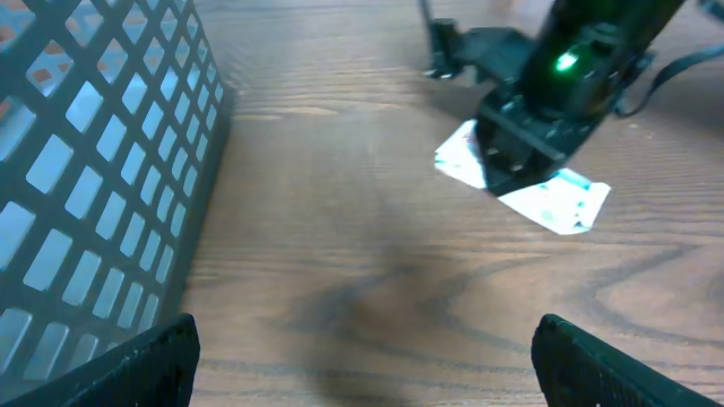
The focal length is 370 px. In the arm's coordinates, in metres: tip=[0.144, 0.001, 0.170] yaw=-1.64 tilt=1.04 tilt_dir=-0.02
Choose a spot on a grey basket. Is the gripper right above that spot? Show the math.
Grey basket: at (117, 97)
Spot straight below the gripper: (386, 402)
Gap right in the picture ≈ -0.142 m
Gap up in the picture ≈ 0.137 m
Picture right, in the arm's axes = (cos(yaw), sin(yaw)) = (cos(-1.64), sin(-1.64)) = (-0.069, -0.998)
Picture up, in the arm's axes = (-sin(yaw), cos(yaw)) = (0.998, -0.069)
Move = gap right * picture right + gap up * picture up = -0.142 * (-0.069, -0.998) + 0.137 * (0.998, -0.069) = (0.147, 0.132) m
New position = tip + move = (0.144, 0.001) + (0.147, 0.132) = (0.291, 0.133) m
Distance to move = sqrt(0.147^2 + 0.132^2) = 0.198 m
Lined up (within 0.02 m)? 0.198 >= 0.02, so no
